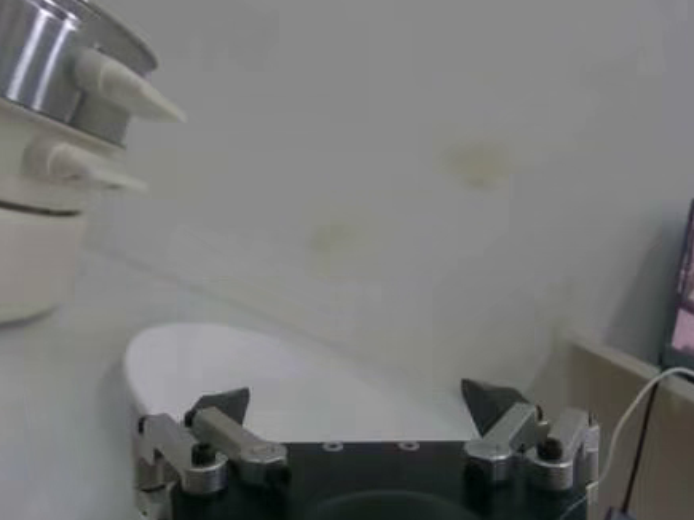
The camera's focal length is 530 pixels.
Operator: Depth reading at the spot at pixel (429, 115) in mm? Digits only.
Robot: 732
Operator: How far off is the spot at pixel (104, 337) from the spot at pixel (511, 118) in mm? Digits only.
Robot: 597
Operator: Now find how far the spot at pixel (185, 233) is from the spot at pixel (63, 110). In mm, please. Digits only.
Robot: 396
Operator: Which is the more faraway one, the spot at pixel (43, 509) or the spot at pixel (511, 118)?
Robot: spot at pixel (511, 118)
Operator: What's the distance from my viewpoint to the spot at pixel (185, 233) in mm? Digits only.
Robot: 709
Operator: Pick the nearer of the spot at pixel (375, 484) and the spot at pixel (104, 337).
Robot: spot at pixel (375, 484)
